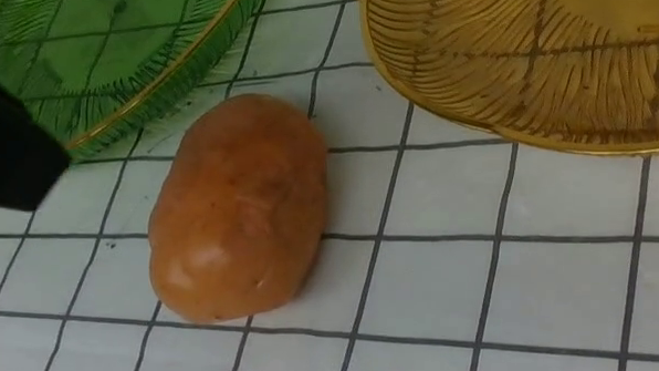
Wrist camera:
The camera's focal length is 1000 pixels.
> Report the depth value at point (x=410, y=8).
Depth: 417 mm.
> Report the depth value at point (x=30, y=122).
Depth: 281 mm.
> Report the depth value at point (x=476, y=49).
Depth: 403 mm.
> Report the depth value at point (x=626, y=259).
Depth: 331 mm.
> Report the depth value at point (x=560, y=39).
Depth: 389 mm.
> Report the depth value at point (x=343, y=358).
Depth: 365 mm.
